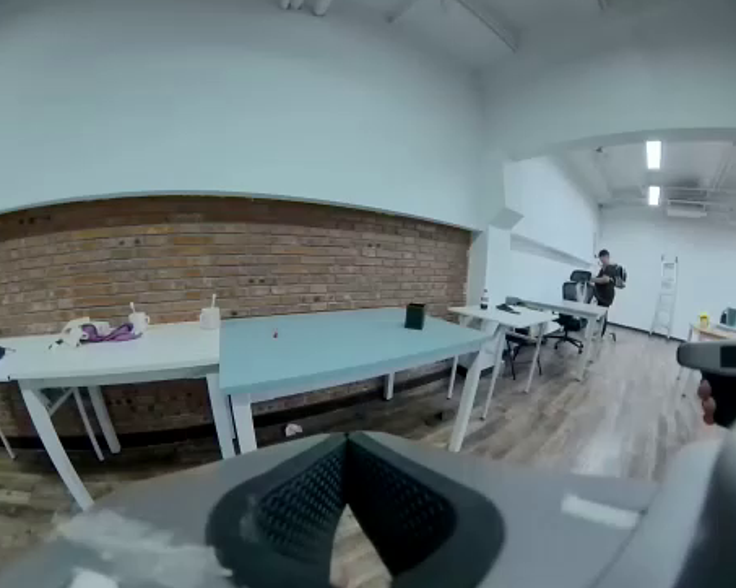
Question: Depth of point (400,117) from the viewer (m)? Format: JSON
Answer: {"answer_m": 1.50}

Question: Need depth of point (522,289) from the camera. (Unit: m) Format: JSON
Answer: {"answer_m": 2.87}

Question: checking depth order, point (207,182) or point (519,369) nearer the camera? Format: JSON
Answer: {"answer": "point (207,182)"}

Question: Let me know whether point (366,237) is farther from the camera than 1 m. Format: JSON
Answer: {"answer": true}

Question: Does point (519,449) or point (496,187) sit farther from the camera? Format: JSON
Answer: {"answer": "point (496,187)"}

